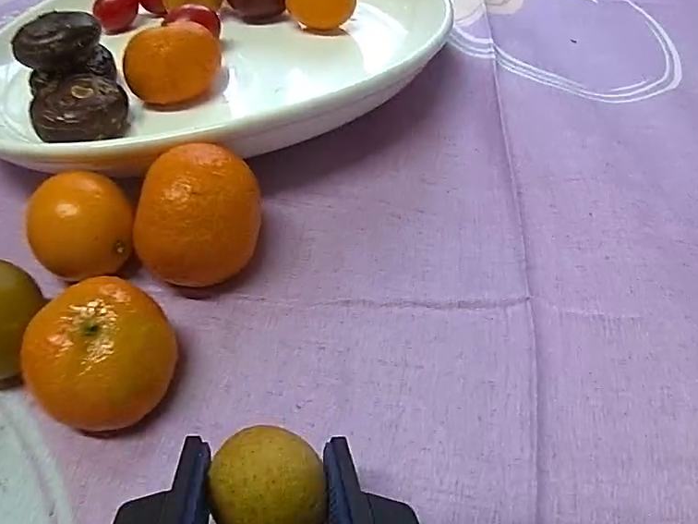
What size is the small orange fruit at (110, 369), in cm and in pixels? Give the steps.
Actual size ≈ 4.0 cm
Endpoints: (54, 298), (145, 414)
Size in pixels = √((145 − 54)² + (414 − 298)²) = 147 px
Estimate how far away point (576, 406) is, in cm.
14.0
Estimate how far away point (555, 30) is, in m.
0.26
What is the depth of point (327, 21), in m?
0.27
